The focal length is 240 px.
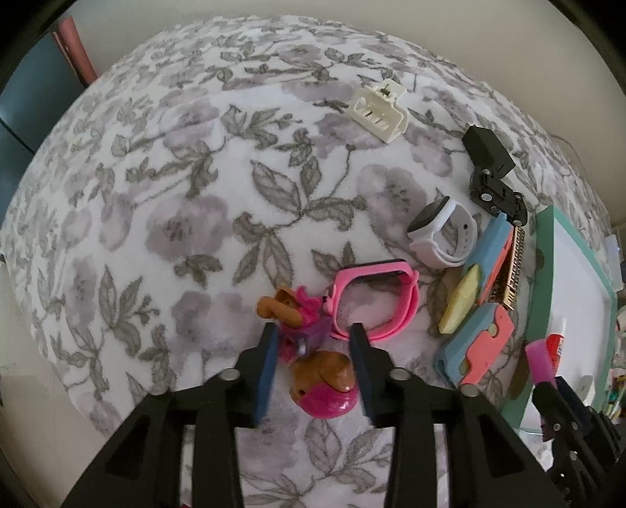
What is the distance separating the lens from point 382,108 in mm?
167

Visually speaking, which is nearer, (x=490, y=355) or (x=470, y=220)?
(x=490, y=355)

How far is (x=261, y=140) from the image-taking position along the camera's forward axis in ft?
0.609

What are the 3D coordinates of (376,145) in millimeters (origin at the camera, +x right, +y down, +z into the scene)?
(58, -110, 190)

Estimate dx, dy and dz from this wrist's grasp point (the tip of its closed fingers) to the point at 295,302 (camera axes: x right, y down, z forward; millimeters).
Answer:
(-9, -15, 6)

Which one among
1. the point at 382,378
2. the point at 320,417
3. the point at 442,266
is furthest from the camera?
the point at 442,266

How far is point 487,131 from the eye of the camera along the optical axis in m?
0.176

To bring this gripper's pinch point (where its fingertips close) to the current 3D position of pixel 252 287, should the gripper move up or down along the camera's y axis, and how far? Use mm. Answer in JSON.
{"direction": "up", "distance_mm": 22}

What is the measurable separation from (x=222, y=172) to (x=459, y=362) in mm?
230

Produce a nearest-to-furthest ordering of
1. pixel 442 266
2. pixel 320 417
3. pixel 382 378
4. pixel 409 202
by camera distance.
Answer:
pixel 382 378 → pixel 320 417 → pixel 442 266 → pixel 409 202

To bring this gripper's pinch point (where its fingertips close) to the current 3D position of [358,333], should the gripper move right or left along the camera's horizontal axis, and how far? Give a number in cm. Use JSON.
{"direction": "right", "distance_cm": 2.2}

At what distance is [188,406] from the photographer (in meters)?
0.064

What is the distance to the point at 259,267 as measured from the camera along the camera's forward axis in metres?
0.159

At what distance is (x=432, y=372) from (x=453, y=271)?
0.079 m

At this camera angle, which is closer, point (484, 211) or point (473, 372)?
point (473, 372)

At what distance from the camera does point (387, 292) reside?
16.0 cm

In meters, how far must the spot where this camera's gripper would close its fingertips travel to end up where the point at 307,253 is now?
0.056

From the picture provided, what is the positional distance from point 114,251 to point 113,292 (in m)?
0.037

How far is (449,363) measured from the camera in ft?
0.434

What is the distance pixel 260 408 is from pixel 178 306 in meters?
0.114

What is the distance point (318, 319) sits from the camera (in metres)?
0.128

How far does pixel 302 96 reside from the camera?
0.196m

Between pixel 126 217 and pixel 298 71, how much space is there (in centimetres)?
25.0

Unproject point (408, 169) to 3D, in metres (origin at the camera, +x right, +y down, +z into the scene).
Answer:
(0.085, -0.087, 0.186)

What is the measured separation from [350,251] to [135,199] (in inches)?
7.70

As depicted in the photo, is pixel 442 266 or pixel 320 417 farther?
pixel 442 266

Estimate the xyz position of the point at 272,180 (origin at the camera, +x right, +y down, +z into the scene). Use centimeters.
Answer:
(-3.0, -6.8, 17.6)
